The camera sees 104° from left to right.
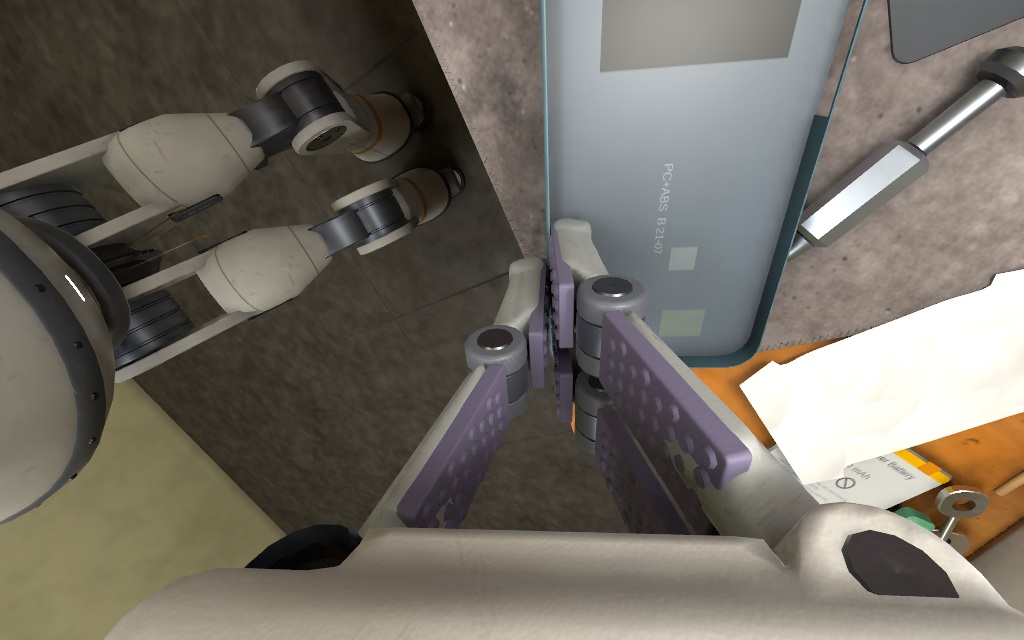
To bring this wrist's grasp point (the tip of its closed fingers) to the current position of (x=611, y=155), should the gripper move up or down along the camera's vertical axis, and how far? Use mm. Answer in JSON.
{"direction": "up", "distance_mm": 44}

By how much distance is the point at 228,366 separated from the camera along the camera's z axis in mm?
1581

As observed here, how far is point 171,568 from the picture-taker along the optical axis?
1750mm

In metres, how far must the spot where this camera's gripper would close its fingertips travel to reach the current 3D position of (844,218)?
0.103

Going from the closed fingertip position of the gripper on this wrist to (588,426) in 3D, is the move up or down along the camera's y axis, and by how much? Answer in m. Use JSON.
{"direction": "down", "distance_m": 0.032}

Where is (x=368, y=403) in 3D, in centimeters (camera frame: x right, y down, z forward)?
(-52.4, 30.5, 146.1)

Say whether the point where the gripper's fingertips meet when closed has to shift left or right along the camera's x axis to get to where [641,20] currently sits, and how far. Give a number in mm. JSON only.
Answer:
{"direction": "right", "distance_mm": 21}

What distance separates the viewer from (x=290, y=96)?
1.743 ft

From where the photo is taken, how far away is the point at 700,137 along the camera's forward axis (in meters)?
0.117

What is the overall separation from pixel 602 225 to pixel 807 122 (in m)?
0.062

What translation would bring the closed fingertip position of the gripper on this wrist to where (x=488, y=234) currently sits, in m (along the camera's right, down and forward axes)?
(-0.072, -0.211, 0.883)

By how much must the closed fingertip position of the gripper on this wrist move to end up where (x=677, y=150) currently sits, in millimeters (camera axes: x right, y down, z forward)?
(37, -45, -11)

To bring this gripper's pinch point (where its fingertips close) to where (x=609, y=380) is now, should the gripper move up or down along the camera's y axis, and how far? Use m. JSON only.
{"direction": "down", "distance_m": 0.018}

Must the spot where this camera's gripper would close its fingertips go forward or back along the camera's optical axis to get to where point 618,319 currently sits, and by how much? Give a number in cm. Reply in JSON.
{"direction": "back", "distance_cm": 5.3}

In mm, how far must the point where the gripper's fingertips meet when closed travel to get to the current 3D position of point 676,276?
47

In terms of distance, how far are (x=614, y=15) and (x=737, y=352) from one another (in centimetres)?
12.0

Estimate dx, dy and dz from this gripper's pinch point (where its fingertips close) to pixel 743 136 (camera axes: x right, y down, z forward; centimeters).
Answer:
(5.5, -4.7, -1.4)

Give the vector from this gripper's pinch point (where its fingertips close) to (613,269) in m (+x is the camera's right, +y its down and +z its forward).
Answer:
(0.023, -0.012, 0.010)

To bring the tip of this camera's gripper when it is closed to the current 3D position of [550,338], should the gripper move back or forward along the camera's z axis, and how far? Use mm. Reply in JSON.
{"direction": "forward", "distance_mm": 19}

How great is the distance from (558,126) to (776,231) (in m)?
0.078
